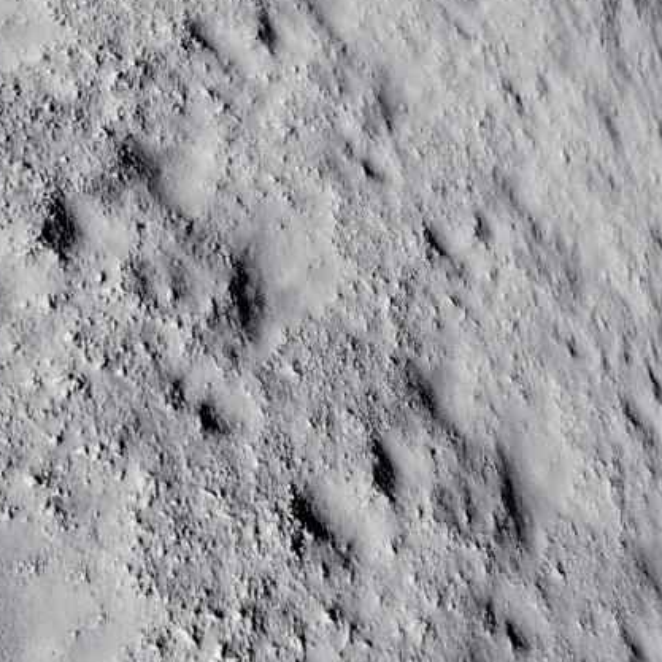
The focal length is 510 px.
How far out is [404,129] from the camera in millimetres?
7654

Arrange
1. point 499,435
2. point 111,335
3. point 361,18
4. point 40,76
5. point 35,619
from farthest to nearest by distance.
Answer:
point 361,18, point 499,435, point 40,76, point 111,335, point 35,619

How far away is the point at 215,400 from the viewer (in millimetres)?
4853

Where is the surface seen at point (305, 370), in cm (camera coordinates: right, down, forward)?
(-30, 42, 552)

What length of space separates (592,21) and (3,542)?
1445 cm

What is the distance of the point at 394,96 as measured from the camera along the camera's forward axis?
7.78 meters

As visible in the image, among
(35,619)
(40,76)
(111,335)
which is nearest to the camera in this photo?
(35,619)

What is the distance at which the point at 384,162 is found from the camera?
23.7 feet

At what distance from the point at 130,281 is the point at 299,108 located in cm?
346

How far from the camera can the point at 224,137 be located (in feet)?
19.4

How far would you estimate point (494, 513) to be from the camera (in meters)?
6.26

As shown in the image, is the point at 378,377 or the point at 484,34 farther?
the point at 484,34

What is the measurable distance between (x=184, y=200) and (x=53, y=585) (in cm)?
379

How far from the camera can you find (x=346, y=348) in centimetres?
592

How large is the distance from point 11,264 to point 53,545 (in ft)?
7.88

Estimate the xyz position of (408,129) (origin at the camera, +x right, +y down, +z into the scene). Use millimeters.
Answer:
(1134, -3038, 7713)

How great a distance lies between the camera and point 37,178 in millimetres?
4613

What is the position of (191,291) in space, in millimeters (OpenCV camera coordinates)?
(-1451, -413, 5097)

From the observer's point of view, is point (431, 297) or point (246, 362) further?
point (431, 297)

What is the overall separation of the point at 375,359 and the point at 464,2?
24.4 ft

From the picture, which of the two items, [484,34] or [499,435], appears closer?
[499,435]

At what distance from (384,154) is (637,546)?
6381 millimetres

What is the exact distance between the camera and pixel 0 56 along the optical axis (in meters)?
4.80
